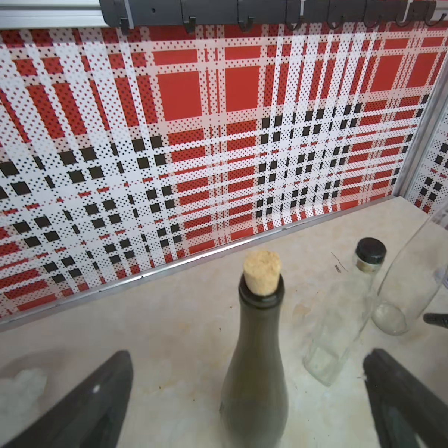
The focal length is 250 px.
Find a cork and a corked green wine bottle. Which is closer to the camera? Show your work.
Cork: pixel (263, 265), depth ≈ 14.5 cm
Corked green wine bottle: pixel (253, 405), depth ≈ 21.0 cm
Comparison: 14.5 < 21.0
Answer: cork
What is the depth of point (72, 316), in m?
0.495
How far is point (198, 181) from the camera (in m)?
0.547
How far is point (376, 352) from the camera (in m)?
0.093
